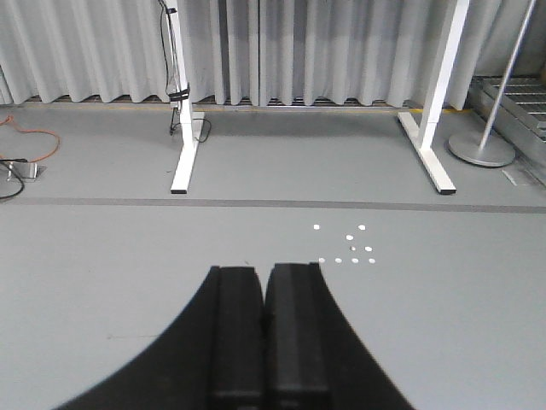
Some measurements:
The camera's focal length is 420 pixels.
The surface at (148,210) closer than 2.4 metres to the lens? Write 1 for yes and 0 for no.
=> 1
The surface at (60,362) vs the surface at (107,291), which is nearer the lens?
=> surface at (60,362)
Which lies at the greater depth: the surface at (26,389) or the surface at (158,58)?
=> surface at (158,58)
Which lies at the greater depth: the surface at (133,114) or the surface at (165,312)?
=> surface at (133,114)
